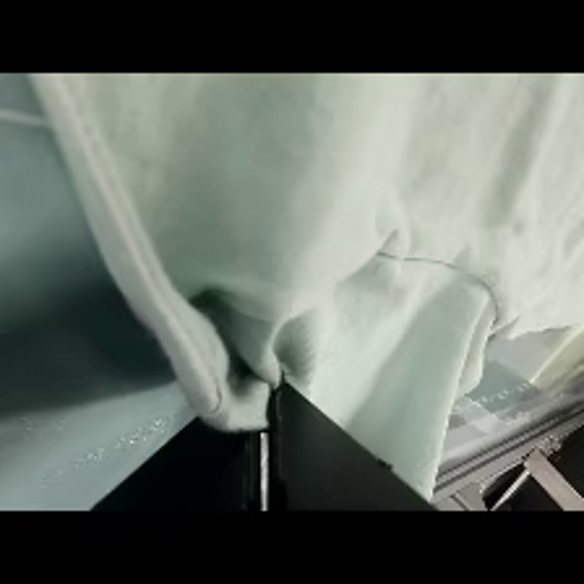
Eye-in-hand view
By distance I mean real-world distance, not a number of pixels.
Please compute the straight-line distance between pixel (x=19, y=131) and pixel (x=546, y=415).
52.9cm

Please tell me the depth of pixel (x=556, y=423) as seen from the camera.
56.4cm

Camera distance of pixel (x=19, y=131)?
8.8cm

